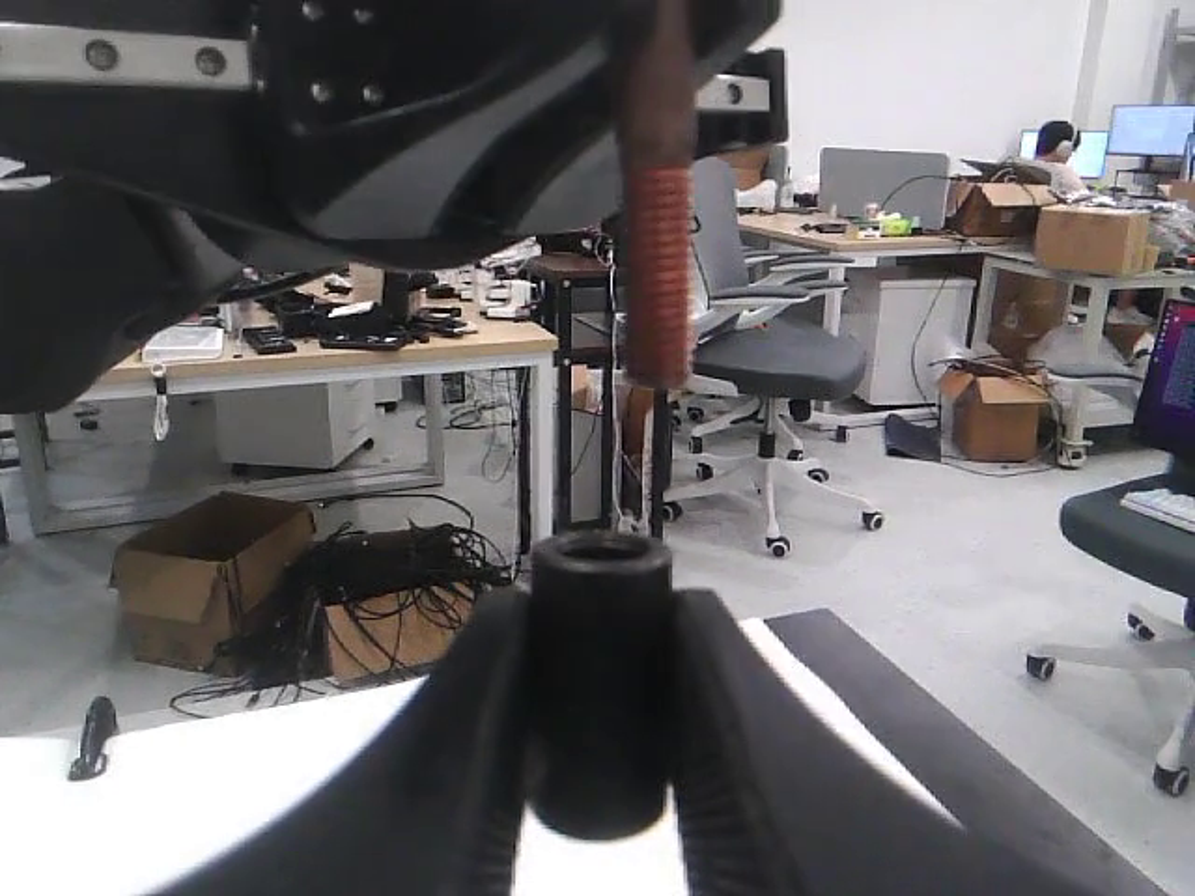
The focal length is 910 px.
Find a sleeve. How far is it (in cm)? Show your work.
Pixel: (598, 710)
Opposite edges: (592, 841), (605, 531)
Size in pixels = √((605 − 592)² + (841 − 531)²) = 310 px
Physical size ≈ 3.5 cm
Distance = focal length × physical size / size in pixels = 910 × 3.5 / 310 = 10.3 cm
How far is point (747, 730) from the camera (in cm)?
8.3
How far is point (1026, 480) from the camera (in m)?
2.928
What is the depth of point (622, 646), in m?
0.104
